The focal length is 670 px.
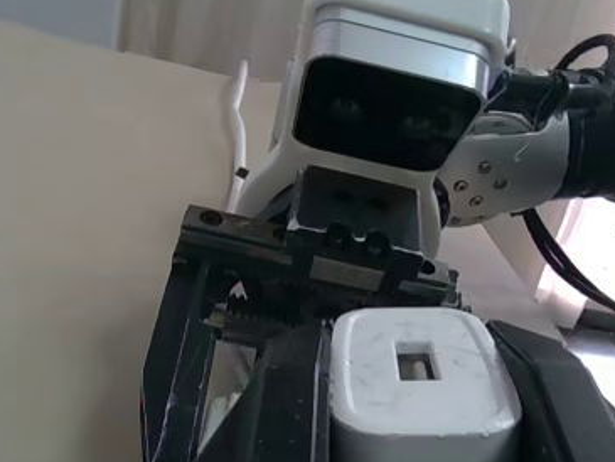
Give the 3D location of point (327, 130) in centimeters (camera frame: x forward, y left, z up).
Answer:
(15.7, -0.5, 2.3)

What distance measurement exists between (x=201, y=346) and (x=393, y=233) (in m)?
0.054

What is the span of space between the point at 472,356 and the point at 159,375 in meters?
0.088

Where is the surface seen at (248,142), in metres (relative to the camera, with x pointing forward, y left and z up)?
(0.485, 0.042, 0.062)

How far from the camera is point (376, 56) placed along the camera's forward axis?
0.456ft

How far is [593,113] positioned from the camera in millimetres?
271

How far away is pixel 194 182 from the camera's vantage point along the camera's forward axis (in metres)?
0.399

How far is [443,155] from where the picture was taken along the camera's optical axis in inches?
6.27

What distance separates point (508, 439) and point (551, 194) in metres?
0.237

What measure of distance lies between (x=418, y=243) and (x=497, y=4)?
2.25 inches

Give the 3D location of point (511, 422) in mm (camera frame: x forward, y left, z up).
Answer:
(71, -23, -21)

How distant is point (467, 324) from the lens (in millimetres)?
90

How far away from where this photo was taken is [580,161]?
0.910 ft

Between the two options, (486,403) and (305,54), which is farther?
(305,54)

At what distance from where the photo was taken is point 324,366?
0.262 ft

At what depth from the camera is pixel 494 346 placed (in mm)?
85

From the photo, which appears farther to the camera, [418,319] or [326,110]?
[326,110]

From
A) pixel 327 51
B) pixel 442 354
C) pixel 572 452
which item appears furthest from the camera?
pixel 327 51

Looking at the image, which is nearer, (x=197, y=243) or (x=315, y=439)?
(x=315, y=439)

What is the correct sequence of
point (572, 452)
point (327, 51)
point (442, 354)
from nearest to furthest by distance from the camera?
point (572, 452) → point (442, 354) → point (327, 51)

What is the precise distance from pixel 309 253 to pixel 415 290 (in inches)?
1.18

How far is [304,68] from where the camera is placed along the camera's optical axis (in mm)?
145
